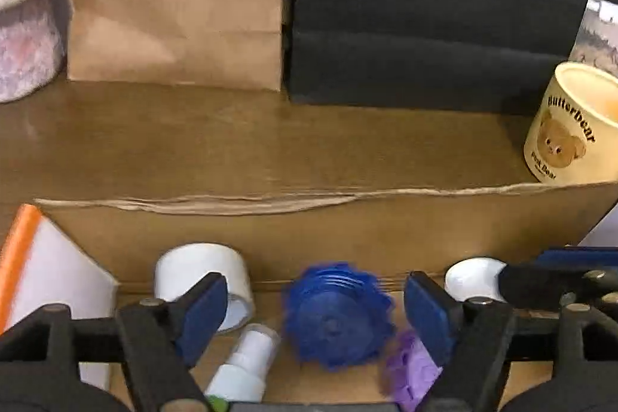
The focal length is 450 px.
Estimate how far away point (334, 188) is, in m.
0.30
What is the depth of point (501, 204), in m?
0.21
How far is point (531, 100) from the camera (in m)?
0.38
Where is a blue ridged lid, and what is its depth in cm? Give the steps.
Location: (334, 320)
Edge pixels: (283, 316), (390, 316)
Span in the image = 390 - 283 = 107 px
Real span ≈ 5.1 cm
Distance from the camera = focal length · real span / span in the image = 450 · 5.1 / 107 = 21.4 cm
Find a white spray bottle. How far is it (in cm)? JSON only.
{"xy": [242, 365], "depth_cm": 17.6}
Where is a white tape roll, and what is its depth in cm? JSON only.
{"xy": [186, 266], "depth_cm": 18.9}
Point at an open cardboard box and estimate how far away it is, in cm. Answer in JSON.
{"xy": [260, 233], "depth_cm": 20.4}
